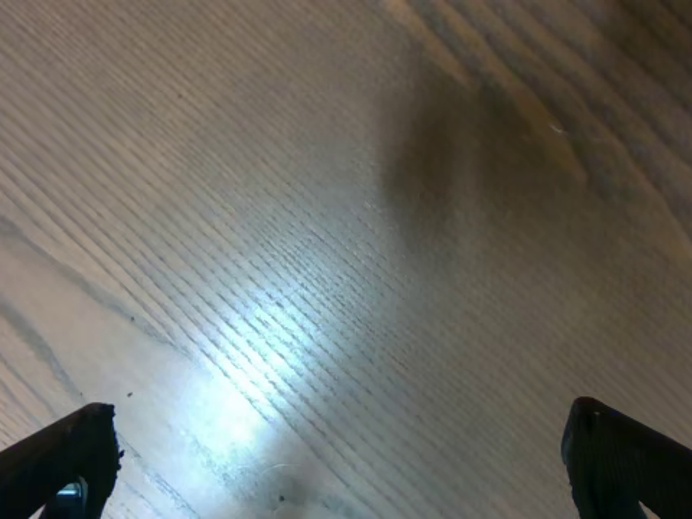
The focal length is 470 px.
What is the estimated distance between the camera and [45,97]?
223mm

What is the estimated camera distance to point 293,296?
0.222 meters

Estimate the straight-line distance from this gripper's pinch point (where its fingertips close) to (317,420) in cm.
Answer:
14.2

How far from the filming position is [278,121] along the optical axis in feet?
0.689

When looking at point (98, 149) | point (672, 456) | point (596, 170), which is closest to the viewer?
point (672, 456)

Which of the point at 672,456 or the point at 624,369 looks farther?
the point at 624,369

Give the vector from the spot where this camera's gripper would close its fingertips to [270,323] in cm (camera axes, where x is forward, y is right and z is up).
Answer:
(13.0, -3.3, 0.3)

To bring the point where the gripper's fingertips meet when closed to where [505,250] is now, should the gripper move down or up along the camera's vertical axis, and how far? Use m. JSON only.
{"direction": "up", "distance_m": 0.038}

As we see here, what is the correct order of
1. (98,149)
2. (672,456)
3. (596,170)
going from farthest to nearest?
(98,149) → (596,170) → (672,456)

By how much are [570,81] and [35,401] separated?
0.309 metres

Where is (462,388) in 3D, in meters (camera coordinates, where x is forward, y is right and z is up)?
(0.218, 0.053, -0.060)

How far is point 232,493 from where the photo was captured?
242 mm

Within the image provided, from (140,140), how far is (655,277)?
238 millimetres

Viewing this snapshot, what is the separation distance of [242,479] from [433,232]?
0.522 feet

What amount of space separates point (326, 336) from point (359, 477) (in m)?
0.074

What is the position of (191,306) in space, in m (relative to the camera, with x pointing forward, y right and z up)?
(0.229, -0.077, -0.023)

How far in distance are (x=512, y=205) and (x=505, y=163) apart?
1.8 cm

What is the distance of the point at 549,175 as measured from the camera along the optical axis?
199 mm

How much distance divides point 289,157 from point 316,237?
0.125 feet

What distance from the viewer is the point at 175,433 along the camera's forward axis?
24.2cm

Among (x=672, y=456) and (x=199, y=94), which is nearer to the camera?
(x=672, y=456)

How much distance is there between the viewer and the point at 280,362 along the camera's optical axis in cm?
22.8

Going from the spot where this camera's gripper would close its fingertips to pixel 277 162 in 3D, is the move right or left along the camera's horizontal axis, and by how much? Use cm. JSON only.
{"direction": "left", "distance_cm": 2.7}

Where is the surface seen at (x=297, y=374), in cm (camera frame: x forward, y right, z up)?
(22.7, -2.4, -5.6)

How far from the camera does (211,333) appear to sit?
0.230 meters

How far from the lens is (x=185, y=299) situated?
229mm

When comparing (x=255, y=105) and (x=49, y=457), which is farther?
(x=255, y=105)
